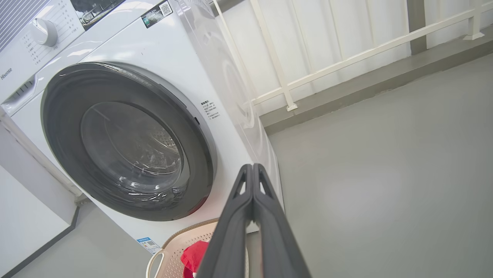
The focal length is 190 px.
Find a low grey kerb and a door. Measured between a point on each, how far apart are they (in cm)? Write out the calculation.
Low grey kerb: pixel (366, 89), depth ≈ 105.3 cm
Door: pixel (61, 127), depth ≈ 47.0 cm
Difference across the image ≈ 117.4 cm
Depth difference = 105.3 − 47.0 = 58.3 cm
Total distance = √(difference across the image² + depth difference²) = √(117.4² + 58.3²) = 131.1 cm
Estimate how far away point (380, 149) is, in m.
0.700
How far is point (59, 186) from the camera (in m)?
1.506
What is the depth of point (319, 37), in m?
1.103
